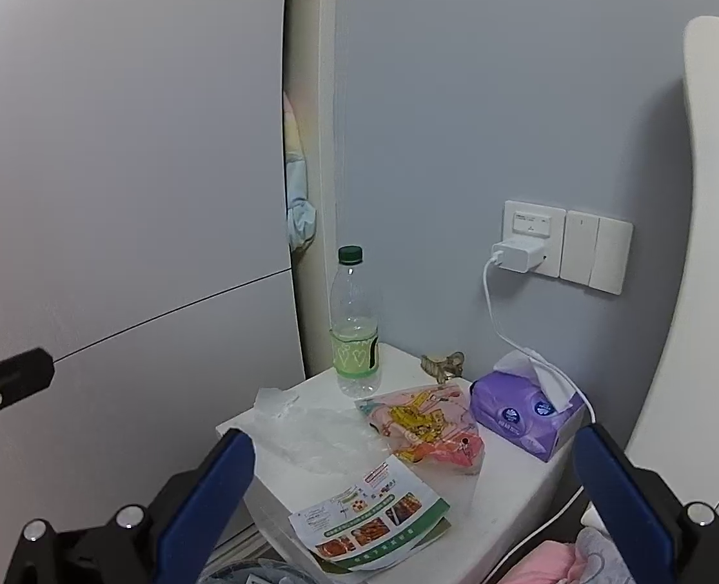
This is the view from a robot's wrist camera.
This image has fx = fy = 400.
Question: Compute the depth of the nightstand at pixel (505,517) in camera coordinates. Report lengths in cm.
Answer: 34

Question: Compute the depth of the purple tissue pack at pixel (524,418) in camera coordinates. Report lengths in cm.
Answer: 42

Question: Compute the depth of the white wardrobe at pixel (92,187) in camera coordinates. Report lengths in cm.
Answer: 44

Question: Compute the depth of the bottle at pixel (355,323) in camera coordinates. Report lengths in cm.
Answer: 53

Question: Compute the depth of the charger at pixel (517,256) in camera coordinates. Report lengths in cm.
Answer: 42

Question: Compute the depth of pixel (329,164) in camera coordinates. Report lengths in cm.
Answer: 67

